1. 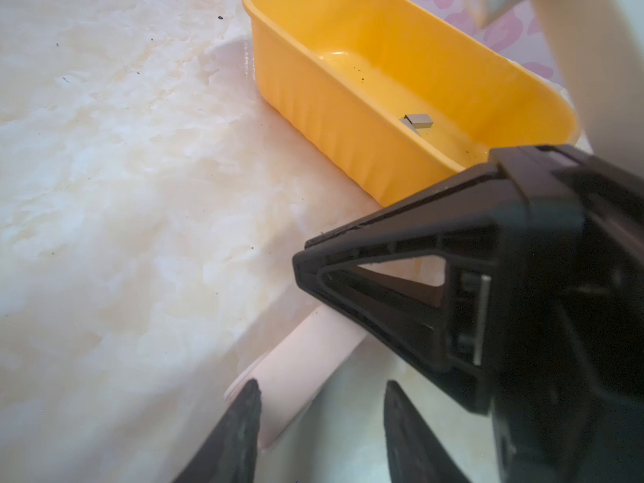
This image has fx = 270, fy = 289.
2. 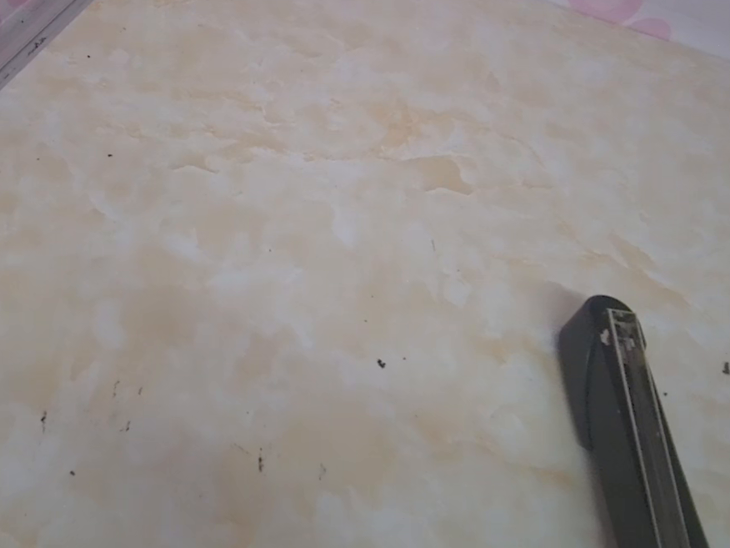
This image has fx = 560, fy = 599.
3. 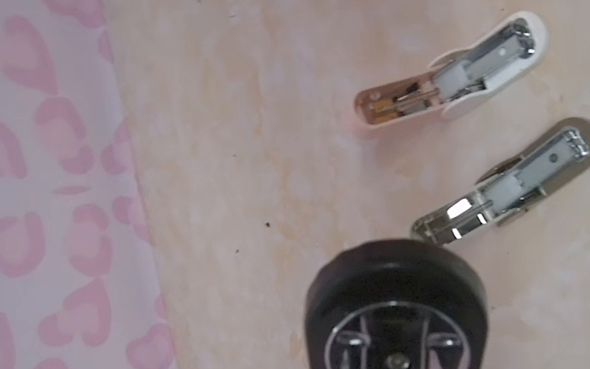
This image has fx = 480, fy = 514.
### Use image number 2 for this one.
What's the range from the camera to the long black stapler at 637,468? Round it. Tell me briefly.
26 centimetres from the camera.

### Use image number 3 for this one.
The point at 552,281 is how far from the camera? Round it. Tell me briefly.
25 centimetres or so.

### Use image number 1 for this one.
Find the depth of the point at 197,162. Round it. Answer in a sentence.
I'd say 19 centimetres.

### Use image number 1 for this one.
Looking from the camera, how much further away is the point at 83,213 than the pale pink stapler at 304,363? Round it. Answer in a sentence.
I'd say 4 centimetres.

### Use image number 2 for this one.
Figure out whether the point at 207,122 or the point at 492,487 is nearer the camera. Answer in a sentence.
It looks like the point at 492,487 is nearer.

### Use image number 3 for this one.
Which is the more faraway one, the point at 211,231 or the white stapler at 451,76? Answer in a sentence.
The more distant is the point at 211,231.

